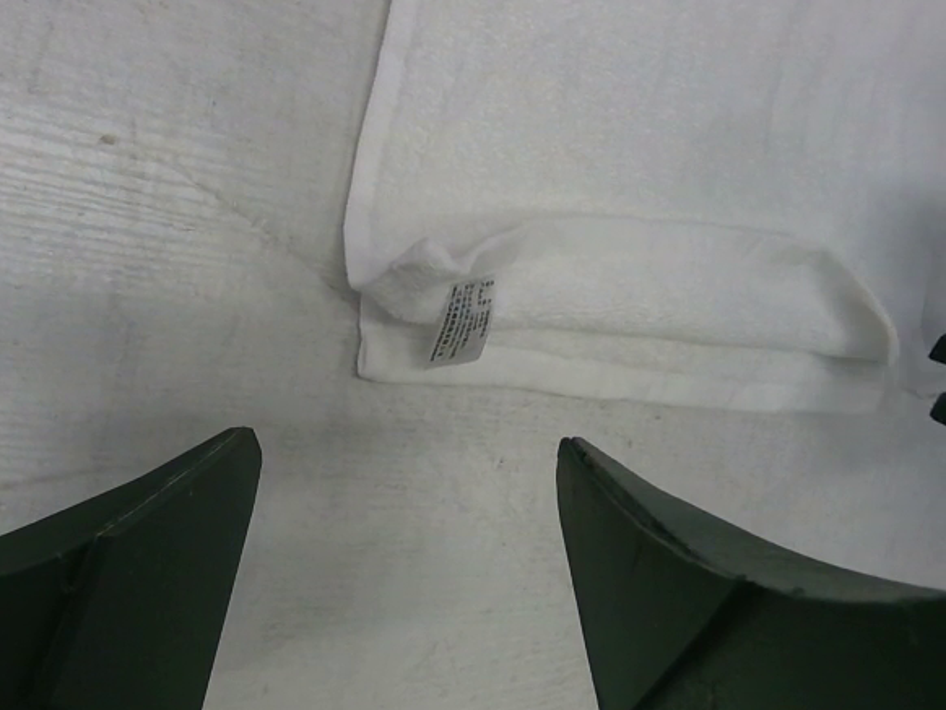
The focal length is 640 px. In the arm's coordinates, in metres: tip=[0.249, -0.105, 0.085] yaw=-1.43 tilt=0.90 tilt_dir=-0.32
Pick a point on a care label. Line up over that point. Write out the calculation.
Care label: at (459, 342)
Spot straight below the gripper: (306, 405)
Offset right in the picture ~ 0.048 m
Offset up in the picture ~ 0.021 m
Picture right, in the arm's axes = (cos(yaw), sin(yaw)) = (cos(-1.43), sin(-1.43)) = (0.140, -0.990)
Picture up, in the arm's axes = (-sin(yaw), cos(yaw)) = (0.990, 0.140)
Move = offset right * picture right + offset up * picture up = 0.048 * (0.140, -0.990) + 0.021 * (0.990, 0.140) = (0.028, -0.045) m
Target = tip + move = (0.249, -0.105) + (0.028, -0.045) = (0.277, -0.150) m
Distance to move = sqrt(0.028**2 + (-0.045)**2) = 0.053 m
Lined up to begin with (within 0.02 m)? 0.053 >= 0.02, so no
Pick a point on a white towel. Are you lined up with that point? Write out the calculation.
White towel: at (691, 173)
Spot straight below the gripper: (306, 405)
Offset right in the picture ~ 0.174 m
Offset up in the picture ~ 0.094 m
Picture right, in the arm's axes = (cos(yaw), sin(yaw)) = (cos(-1.43), sin(-1.43)) = (0.140, -0.990)
Picture up, in the arm's axes = (-sin(yaw), cos(yaw)) = (0.990, 0.140)
Move = offset right * picture right + offset up * picture up = 0.174 * (0.140, -0.990) + 0.094 * (0.990, 0.140) = (0.117, -0.159) m
Target = tip + move = (0.249, -0.105) + (0.117, -0.159) = (0.366, -0.264) m
Distance to move = sqrt(0.117**2 + (-0.159)**2) = 0.197 m
Lined up (within 0.02 m)? 0.197 >= 0.02, so no
